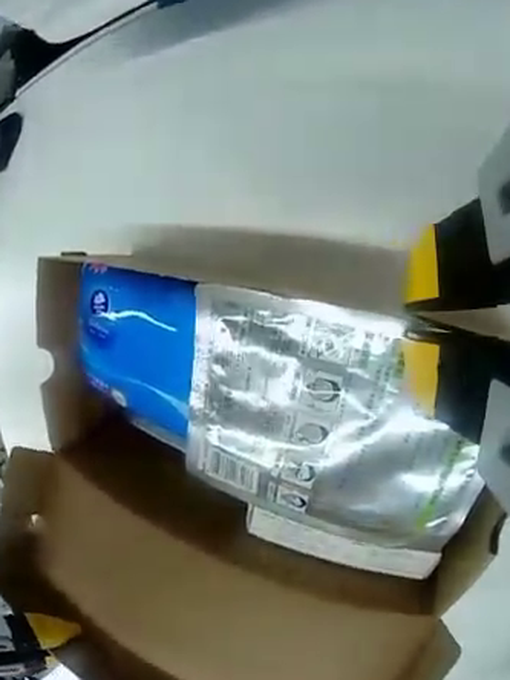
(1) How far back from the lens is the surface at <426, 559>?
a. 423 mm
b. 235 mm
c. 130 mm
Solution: c
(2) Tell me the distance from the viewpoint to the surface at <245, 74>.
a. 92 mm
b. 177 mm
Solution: b
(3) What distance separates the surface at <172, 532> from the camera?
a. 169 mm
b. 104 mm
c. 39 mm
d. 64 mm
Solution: a
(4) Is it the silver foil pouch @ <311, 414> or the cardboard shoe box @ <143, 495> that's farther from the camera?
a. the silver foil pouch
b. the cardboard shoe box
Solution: b
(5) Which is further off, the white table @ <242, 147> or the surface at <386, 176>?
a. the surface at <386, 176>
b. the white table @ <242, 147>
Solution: b
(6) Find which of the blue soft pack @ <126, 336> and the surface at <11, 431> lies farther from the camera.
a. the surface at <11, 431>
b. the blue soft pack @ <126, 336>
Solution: a
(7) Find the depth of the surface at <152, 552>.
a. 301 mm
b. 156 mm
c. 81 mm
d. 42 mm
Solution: b
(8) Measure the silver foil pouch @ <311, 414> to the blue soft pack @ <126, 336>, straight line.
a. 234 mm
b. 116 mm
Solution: b
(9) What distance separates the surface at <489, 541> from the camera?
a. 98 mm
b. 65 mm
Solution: a
